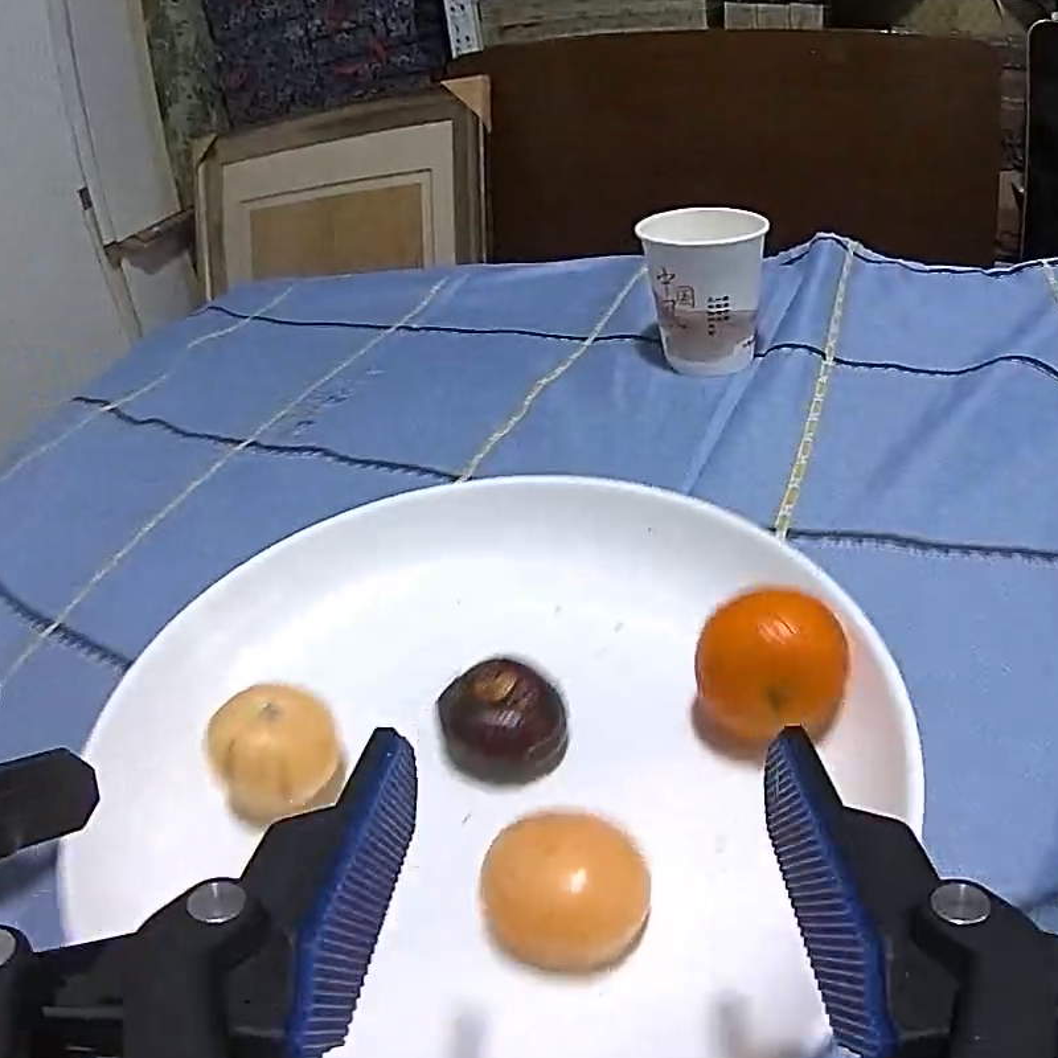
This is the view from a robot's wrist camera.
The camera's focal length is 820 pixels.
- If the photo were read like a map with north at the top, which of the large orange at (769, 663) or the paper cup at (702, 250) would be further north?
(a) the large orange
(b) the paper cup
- (b)
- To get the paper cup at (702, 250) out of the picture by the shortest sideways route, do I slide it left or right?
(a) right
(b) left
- (a)
